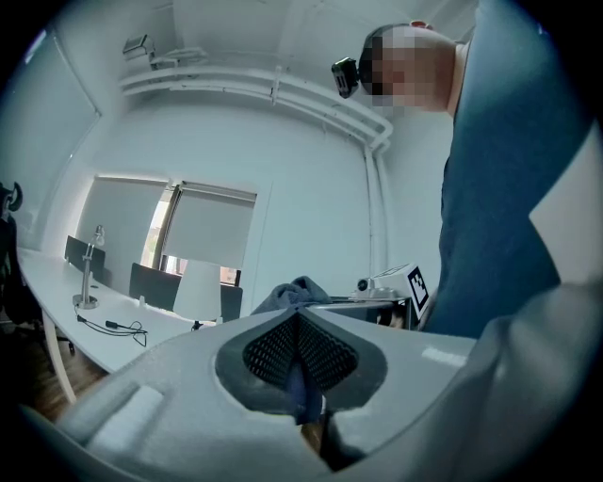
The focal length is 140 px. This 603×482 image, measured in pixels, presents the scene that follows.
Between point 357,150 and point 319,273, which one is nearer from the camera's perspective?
point 319,273

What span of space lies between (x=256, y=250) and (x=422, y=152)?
193.8cm

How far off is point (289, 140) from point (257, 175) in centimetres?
56.4

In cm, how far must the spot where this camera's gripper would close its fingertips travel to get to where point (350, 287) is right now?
120.5

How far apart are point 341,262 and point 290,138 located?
1.341 metres

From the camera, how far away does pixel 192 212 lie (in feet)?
3.526

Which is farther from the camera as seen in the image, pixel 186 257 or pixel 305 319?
pixel 186 257

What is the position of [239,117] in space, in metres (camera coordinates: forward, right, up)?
(1.188, -0.675, 1.329)

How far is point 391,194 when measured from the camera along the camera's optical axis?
1.474 meters

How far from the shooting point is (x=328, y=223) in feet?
4.087

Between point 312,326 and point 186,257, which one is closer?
point 312,326

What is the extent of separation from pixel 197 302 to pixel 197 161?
1.233 m

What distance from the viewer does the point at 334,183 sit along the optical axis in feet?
4.437

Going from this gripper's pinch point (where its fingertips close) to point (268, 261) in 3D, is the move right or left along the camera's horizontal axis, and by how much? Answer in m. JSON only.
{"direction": "left", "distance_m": 0.256}

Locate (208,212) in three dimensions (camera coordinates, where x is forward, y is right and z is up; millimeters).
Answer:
(1109, -819, 237)

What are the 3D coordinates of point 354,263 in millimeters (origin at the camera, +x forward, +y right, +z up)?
(1240, 480, -219)

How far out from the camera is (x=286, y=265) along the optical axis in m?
1.074

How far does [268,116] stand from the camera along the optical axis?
4.244 feet

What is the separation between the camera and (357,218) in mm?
1351

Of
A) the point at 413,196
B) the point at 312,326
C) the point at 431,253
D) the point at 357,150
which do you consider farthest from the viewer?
the point at 357,150

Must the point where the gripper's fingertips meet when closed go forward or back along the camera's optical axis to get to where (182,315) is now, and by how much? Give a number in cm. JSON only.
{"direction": "forward", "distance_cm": 21.8}

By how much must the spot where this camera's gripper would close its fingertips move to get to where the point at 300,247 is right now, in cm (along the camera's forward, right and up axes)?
(102.1, -2.3, -1.1)

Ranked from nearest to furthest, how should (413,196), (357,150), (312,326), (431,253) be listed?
(312,326) < (431,253) < (413,196) < (357,150)

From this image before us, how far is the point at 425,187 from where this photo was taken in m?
1.104

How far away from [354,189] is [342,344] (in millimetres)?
1576

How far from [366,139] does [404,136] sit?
0.493m

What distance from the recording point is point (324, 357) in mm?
72
